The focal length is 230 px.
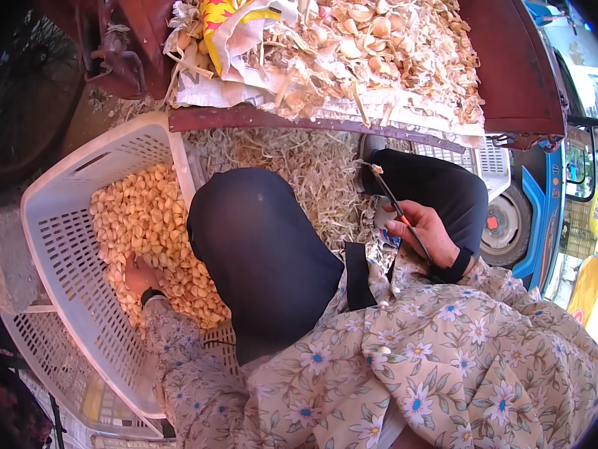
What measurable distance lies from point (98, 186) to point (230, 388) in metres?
0.567

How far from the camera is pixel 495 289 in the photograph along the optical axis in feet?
0.729

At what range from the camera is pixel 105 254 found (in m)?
0.412

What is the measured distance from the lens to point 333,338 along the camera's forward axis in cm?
18.1

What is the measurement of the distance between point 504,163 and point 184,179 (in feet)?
4.018

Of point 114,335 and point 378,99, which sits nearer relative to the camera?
point 378,99

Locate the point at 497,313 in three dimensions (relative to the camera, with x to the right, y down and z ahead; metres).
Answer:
(0.187, 0.082, 0.142)

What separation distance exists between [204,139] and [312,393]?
55.1 centimetres

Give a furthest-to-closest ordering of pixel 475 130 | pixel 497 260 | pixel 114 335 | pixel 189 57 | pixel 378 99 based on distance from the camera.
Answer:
pixel 497 260
pixel 114 335
pixel 475 130
pixel 378 99
pixel 189 57

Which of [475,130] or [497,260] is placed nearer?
[475,130]

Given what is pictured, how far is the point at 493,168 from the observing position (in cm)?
79.3

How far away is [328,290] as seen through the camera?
0.866 ft

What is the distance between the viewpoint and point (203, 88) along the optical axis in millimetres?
165

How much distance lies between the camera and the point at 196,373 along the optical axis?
232mm

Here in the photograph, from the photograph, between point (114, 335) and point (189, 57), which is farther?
point (114, 335)

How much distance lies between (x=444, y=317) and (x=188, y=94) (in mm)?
285

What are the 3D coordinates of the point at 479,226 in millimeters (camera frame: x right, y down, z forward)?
(345, 1, 339)

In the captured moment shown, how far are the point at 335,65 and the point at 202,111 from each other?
0.149 metres

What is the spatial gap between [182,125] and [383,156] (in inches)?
22.49

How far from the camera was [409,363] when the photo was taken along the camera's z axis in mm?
116

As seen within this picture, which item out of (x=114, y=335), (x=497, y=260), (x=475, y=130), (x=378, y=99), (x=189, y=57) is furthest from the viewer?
(x=497, y=260)

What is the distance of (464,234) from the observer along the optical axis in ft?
1.119

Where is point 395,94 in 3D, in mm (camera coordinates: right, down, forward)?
(118, -161, 233)
